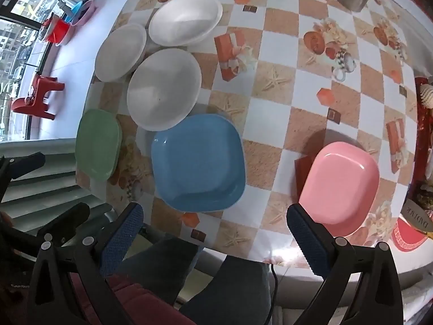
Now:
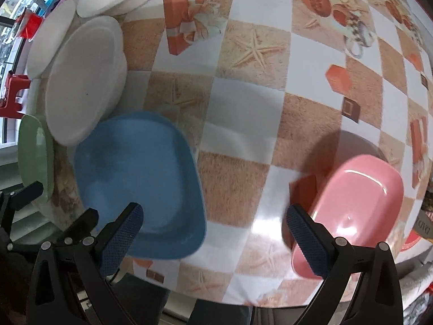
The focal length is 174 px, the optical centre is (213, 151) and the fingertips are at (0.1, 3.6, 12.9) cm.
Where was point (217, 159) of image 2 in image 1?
[252, 144]
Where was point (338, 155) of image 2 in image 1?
[325, 143]
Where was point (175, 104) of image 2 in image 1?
[227, 111]
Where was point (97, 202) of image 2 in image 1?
[166, 174]
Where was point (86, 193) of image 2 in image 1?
[159, 168]
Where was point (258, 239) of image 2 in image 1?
[276, 199]
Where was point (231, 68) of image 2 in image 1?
[260, 91]
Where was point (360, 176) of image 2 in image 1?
[341, 157]
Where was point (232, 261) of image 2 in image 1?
[258, 217]
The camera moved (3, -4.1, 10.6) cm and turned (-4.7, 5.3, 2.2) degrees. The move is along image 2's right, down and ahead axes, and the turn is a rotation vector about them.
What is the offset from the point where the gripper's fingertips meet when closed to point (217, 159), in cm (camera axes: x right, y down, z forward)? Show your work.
In image 1: (252, 144)
Lens distortion: small
With the camera's turn undone = (252, 144) rotated by (4.7, -5.3, -2.2) degrees = (235, 129)
Shift in y = 129 - 159 = -30 px
Pixels from centre = 129 - 151 = -22 px
Depth = (focal length × move down - pixels from centre × move ahead) / shift = (174 × (-4.1) - (-22) × 10.6) / (-30) = (-713.4 - (-233.2)) / (-30) = -480.2 / (-30) = 16.0 cm
Right of the camera = (x - centre x) × depth / focal length = (217 - 213) × 16.0 / 174 = 0.4 cm
Down from the camera = (y - centre y) × depth / focal length = (159 - 151) × 16.0 / 174 = 0.7 cm
From the fingertips = (right, down, depth) - fingertips = (0.4, 0.7, 16.0) - (0.1, 3.6, 12.9) = (0.3, -2.9, 3.1) cm
Would closing now pinch that exact spot? no
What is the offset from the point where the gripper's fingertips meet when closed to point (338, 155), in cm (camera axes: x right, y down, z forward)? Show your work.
In image 1: (325, 143)
Lens distortion: noticeable, but triangulation still works here
With the camera's turn undone = (325, 143) rotated by (4.7, -5.3, -2.2) degrees = (304, 126)
Shift in x = 304 - 338 = -34 px
Pixels from centre = 304 - 213 = 91 px
Depth = (focal length × move right - pixels from centre × move ahead) / shift = (174 × 3 - 91 × 10.6) / (-34) = (522 - 964.6) / (-34) = -442.6 / (-34) = 13.0 cm
Right of the camera ≈ 11.5 cm
Down from the camera ≈ 0.3 cm
From the fingertips = (right, down, depth) - fingertips = (11.5, 0.3, 13.0) - (0.1, 3.6, 12.9) = (11.4, -3.3, 0.1) cm
Would closing now pinch that exact spot? no
